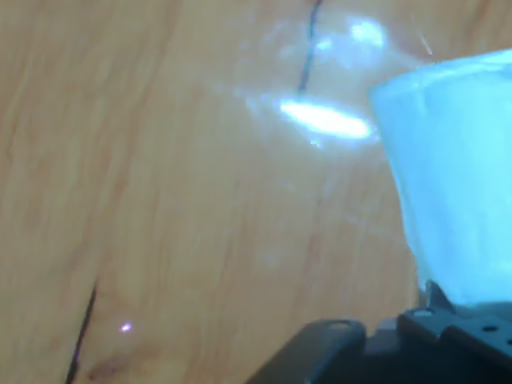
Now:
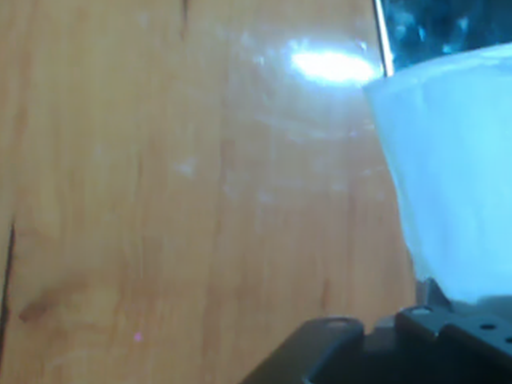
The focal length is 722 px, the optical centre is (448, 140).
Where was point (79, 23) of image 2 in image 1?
[193, 104]
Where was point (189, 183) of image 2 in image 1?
[273, 271]
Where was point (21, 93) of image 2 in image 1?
[125, 161]
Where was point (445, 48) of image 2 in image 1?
out of view
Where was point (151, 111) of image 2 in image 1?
[248, 197]
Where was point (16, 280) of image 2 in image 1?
[90, 340]
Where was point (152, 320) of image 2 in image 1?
out of view
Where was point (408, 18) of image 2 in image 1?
hidden
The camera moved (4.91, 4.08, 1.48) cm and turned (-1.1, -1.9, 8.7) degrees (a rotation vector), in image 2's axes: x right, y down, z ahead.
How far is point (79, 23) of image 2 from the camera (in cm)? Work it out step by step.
Same point in image 1: (193, 104)
Lens distortion: small
With the camera's turn undone = (193, 104) rotated by (1.1, 1.9, -8.7) degrees = (216, 127)
Shift in x = 216 - 79 = 137 px
Pixels from centre = 216 - 448 = -232 px
Depth = (focal length * move right - pixels from centre * move ahead) / shift = (722 * 4.91 - (-232) * 1.48) / 137 = (3545.02 - (-343.36)) / 137 = 3888.38 / 137 = 28.4 cm
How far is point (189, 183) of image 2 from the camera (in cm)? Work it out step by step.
Same point in image 1: (273, 271)
Lens distortion: small
With the camera's turn undone = (273, 271) rotated by (1.1, 1.9, -8.7) degrees = (319, 279)
Shift in x = 319 - 189 = 130 px
Pixels from centre = 319 - 448 = -129 px
Depth = (focal length * move right - pixels from centre * move ahead) / shift = (722 * 4.91 - (-129) * 1.48) / 130 = (3545.02 - (-190.92)) / 130 = 3735.94 / 130 = 28.7 cm
